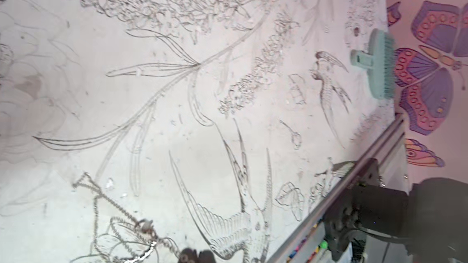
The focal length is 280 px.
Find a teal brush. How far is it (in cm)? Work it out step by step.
Pixel: (377, 60)
Edge pixels: (372, 31), (372, 94)
Apparent span = 94 − 31 = 63 px
Real span ≈ 10.7 cm
Depth = focal length × real span / apparent span = 280 × 10.7 / 63 = 47.6 cm
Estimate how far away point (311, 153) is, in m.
0.361
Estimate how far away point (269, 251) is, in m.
0.303
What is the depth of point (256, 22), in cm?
28.6
